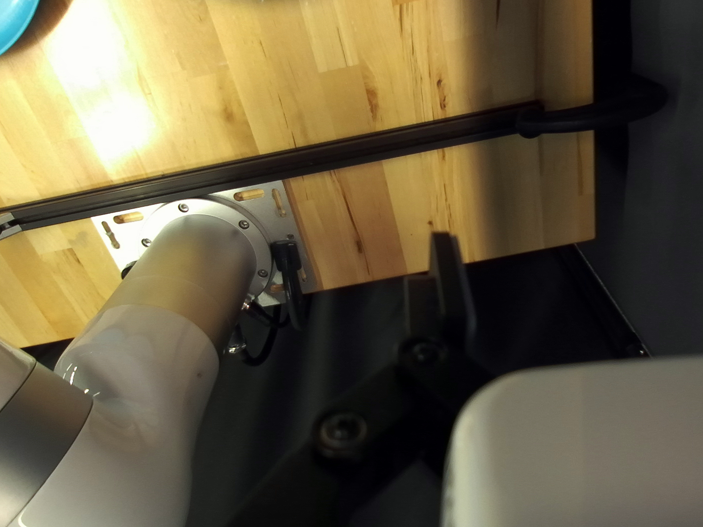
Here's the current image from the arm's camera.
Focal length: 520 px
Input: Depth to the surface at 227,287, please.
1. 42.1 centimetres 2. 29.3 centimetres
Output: 1. 42.1 centimetres
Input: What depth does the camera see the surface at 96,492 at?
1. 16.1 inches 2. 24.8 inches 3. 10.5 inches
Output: 3. 10.5 inches
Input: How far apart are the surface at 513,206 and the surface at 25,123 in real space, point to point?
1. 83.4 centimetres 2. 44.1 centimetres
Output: 2. 44.1 centimetres
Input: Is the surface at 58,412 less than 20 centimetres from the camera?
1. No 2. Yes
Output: 1. No
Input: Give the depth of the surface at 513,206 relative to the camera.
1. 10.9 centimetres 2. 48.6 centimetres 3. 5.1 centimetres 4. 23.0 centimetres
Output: 2. 48.6 centimetres
